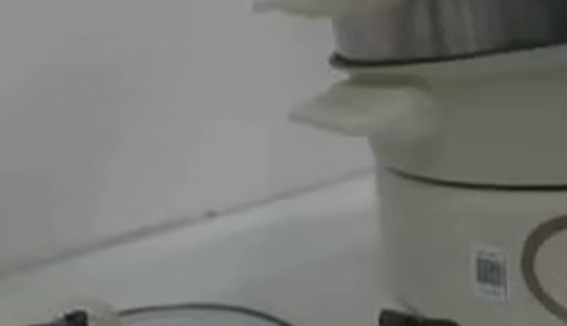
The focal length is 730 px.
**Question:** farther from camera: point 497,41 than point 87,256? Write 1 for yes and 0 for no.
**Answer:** 0

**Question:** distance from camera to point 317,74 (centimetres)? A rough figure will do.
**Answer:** 71

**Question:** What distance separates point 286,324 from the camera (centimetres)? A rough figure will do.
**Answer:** 44

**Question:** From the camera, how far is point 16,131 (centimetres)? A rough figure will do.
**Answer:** 66

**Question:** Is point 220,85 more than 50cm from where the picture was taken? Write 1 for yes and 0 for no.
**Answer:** 1

